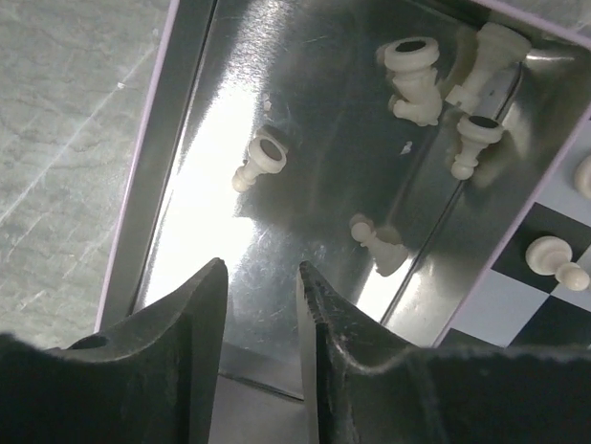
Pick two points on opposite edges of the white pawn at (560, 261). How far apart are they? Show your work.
Actual size ≈ 1.3 cm
Edge pixels: (554, 275), (568, 244)
Size in the image = √((568 - 554)² + (275 - 244)²) = 34 px
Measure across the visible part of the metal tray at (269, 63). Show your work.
Actual size ≈ 11.5 cm
Edge pixels: (141, 131), (514, 227)
Size in the image = √((514 - 141)² + (227 - 131)²) = 385 px
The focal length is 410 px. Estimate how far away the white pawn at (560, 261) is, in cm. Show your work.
Depth = focal length · actual size / size in the image = 410 · 1.3 / 34 = 15.7 cm
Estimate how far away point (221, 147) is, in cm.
16.8
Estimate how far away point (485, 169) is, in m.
0.155
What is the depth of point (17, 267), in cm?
19.9
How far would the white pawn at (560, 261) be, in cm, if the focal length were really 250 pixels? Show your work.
Depth = focal length · actual size / size in the image = 250 · 1.3 / 34 = 9.6 cm
